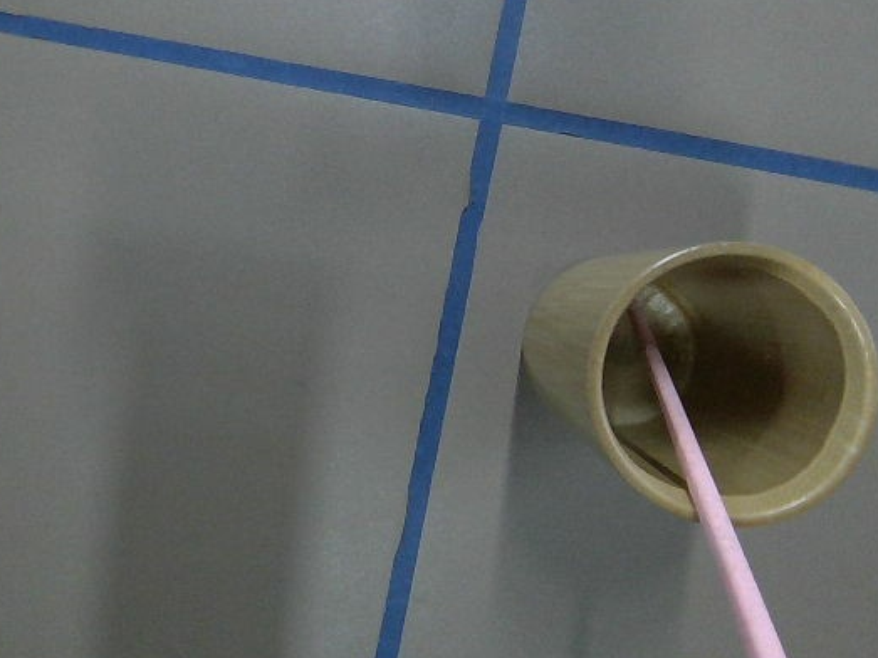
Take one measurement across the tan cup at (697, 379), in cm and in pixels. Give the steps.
Actual span ≈ 8.0 cm
Edge pixels: (615, 464), (811, 264)
Apparent span = √((811 - 615)² + (464 - 264)²) = 280 px
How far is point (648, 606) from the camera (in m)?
0.351
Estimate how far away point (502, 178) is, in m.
0.352
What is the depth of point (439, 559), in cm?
35.4
